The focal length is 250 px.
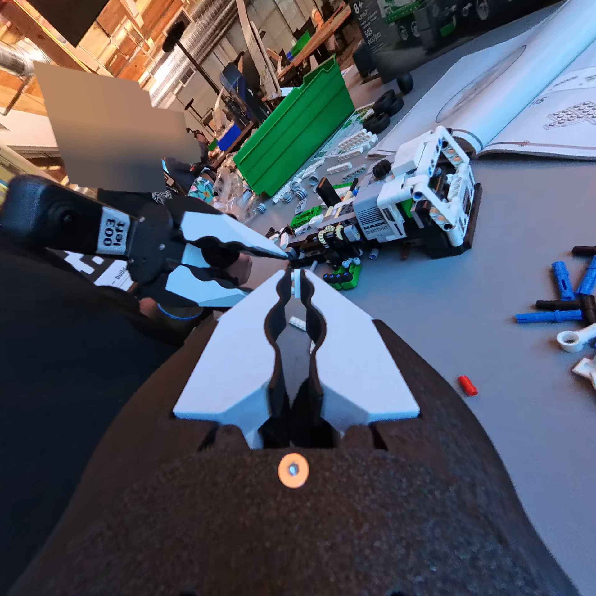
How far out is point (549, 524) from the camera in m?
0.096

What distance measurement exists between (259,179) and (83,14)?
407.7 centimetres

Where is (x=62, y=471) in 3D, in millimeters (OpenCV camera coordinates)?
(-172, 127, 183)

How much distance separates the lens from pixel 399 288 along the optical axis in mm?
205

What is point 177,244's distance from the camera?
8.77 inches

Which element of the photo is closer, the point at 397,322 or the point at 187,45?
the point at 397,322

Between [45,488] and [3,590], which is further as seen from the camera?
[45,488]

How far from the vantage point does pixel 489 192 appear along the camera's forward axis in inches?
7.82

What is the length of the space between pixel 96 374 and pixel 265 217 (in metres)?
0.414

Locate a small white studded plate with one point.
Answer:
(297, 284)

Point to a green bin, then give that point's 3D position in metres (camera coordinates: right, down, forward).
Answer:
(296, 138), at (-0.002, -0.345, 0.543)

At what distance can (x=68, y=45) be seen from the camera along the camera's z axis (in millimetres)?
3053

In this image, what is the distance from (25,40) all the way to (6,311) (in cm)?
472.4

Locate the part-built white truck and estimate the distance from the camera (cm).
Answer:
(419, 200), 16.1 cm

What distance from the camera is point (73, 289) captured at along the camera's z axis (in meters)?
0.274

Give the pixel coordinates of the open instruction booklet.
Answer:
[516, 97]

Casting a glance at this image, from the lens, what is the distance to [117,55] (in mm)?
4727

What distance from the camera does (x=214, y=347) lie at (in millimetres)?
83

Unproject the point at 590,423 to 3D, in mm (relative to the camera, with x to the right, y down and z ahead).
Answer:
(121, 52, 103)

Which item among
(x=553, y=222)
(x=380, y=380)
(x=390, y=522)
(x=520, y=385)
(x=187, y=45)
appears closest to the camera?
(x=390, y=522)

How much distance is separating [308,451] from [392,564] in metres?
0.021
